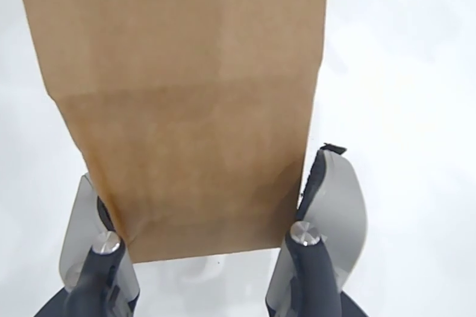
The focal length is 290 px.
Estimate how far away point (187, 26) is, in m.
0.069
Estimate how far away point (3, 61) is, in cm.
21.6
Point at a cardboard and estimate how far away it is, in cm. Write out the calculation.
Position in the image: (177, 21)
Opposite edges: (39, 61), (320, 61)
Size in the image = 320 − 39 = 281 px
Real size ≈ 7.1 cm
Distance = focal length × real size ÷ size in the image = 290 × 7.1 ÷ 281 = 7.3 cm
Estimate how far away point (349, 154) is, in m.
0.202
